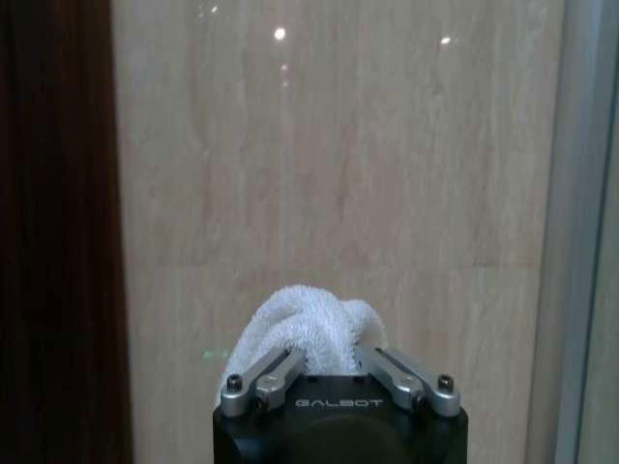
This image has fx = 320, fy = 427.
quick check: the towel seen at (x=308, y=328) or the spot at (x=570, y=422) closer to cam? the towel seen at (x=308, y=328)
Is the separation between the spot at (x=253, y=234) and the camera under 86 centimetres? yes
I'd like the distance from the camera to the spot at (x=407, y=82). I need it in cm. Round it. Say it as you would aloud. thirty-seven centimetres
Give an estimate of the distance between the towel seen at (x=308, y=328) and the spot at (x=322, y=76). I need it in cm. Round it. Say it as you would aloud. twenty-seven centimetres
